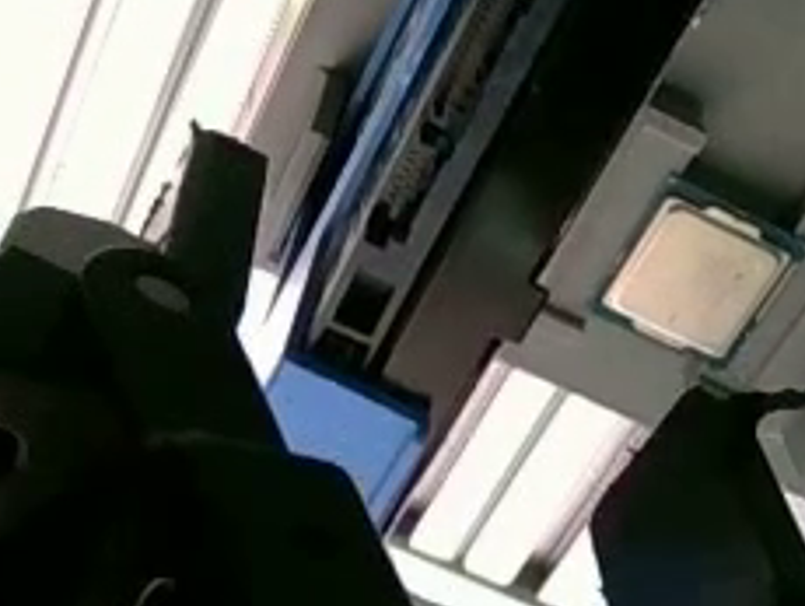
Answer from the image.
1. Confirm or deny: the processor chip located at (x=701, y=271) is wider than 2.2 inches.
no
